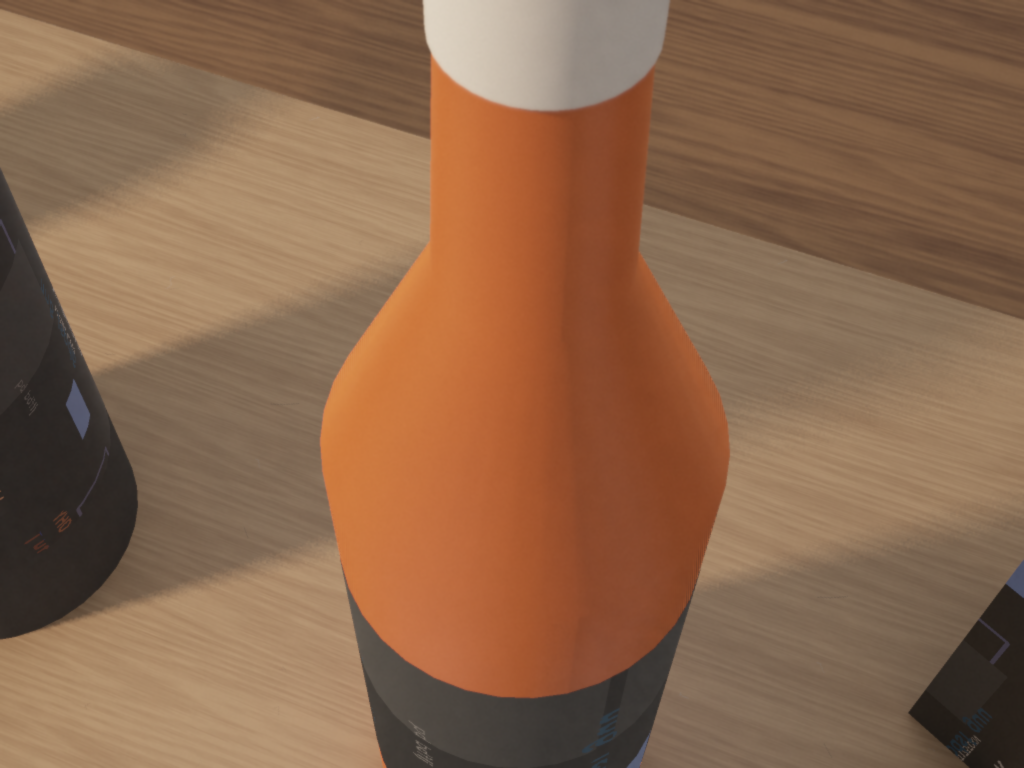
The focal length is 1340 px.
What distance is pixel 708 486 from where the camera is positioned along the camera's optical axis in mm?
237

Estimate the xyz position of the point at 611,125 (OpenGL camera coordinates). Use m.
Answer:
(0.012, 0.032, -0.167)

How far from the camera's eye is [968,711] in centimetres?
38.5

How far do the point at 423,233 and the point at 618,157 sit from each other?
348 mm

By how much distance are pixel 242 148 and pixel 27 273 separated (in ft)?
0.689

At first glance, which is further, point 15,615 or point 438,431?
point 15,615

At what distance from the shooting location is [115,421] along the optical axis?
1.534ft

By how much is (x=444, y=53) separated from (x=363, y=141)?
1.278 ft

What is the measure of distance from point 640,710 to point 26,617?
0.215m

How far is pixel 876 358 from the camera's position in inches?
19.19

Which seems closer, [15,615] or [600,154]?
[600,154]

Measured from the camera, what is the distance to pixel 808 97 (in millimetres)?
1747

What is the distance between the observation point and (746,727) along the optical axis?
0.411 m

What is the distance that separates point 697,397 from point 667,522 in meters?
0.022

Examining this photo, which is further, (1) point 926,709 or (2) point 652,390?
(1) point 926,709

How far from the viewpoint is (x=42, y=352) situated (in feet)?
1.161

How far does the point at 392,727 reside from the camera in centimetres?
31.2

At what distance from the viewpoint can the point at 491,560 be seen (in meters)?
0.222

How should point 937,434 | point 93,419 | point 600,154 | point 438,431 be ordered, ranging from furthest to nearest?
point 937,434 → point 93,419 → point 438,431 → point 600,154

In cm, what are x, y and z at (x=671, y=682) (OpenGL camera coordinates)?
(5.0, -9.3, -41.8)

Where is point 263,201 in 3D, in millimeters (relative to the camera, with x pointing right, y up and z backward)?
(-97, 71, -524)

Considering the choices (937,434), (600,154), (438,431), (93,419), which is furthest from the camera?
(937,434)

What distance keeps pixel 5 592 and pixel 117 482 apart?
47mm
